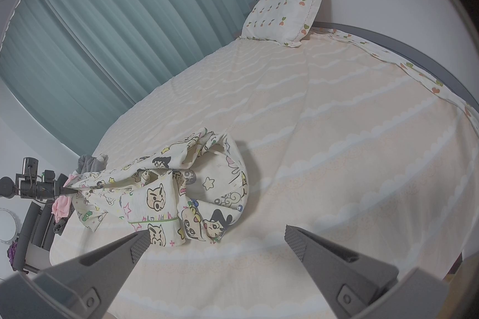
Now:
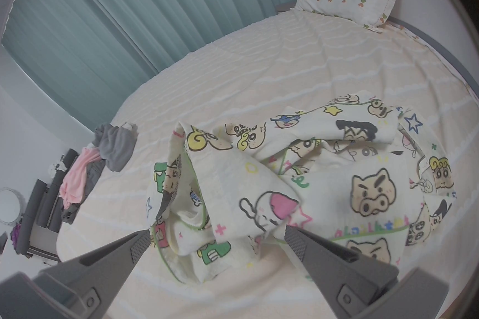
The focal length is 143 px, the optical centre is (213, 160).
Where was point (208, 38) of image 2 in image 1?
[175, 70]
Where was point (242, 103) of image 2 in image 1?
[155, 143]
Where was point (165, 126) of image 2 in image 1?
[120, 158]
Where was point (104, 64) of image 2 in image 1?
[88, 97]
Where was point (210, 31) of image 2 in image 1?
[176, 64]
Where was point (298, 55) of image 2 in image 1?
[203, 95]
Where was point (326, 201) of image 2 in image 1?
[140, 203]
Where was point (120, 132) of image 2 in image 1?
[93, 163]
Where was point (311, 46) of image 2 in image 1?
[218, 83]
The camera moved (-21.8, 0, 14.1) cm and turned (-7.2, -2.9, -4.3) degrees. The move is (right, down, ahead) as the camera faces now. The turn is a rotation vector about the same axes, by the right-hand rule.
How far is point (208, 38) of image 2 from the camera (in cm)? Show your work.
In image 1: (175, 70)
Lens distortion: too large to triangulate
Depth ≈ 108.5 cm
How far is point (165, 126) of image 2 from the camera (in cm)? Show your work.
In image 1: (120, 158)
Lens distortion: too large to triangulate
Depth ≈ 41.5 cm
